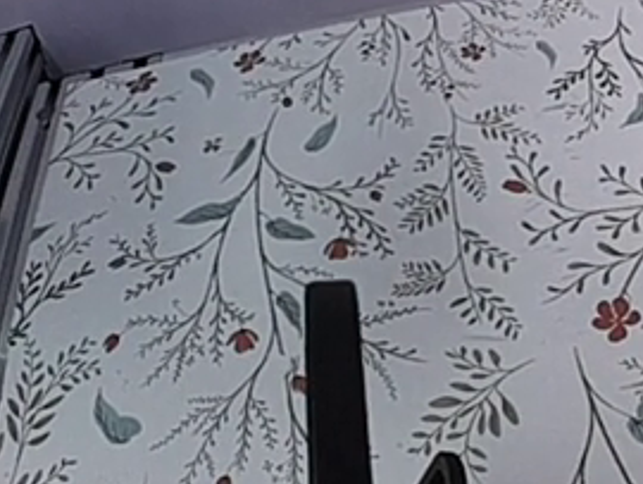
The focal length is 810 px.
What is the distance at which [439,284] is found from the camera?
0.314 meters

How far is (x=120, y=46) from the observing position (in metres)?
0.544

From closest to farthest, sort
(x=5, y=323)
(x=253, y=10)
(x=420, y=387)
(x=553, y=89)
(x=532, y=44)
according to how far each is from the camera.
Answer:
(x=420, y=387), (x=5, y=323), (x=553, y=89), (x=532, y=44), (x=253, y=10)

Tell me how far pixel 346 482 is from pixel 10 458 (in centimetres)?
24.3

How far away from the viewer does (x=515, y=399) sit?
0.274 meters

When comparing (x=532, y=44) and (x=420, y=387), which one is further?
(x=532, y=44)

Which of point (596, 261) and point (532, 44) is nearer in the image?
point (596, 261)

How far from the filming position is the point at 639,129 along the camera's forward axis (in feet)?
1.145

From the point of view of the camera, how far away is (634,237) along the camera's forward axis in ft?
1.017

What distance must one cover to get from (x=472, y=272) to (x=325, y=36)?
0.191 meters

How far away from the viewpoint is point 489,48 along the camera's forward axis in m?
0.411

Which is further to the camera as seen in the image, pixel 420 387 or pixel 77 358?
pixel 77 358

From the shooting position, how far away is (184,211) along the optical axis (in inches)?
14.59

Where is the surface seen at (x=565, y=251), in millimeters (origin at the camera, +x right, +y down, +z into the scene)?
(97, 4, 313)

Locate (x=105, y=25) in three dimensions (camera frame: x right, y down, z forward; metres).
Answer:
(-0.149, -0.147, 0.530)

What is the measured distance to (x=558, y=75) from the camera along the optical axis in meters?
0.385

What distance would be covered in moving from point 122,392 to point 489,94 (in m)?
0.220

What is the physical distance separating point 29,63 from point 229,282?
0.276 metres

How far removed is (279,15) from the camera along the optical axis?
1.756 feet

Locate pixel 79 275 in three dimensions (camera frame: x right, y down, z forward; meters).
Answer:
(-0.109, 0.016, 0.355)

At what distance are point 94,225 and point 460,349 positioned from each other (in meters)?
0.184

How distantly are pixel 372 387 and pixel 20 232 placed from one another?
0.654 ft

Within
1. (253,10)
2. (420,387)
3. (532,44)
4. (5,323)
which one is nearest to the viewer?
(420,387)
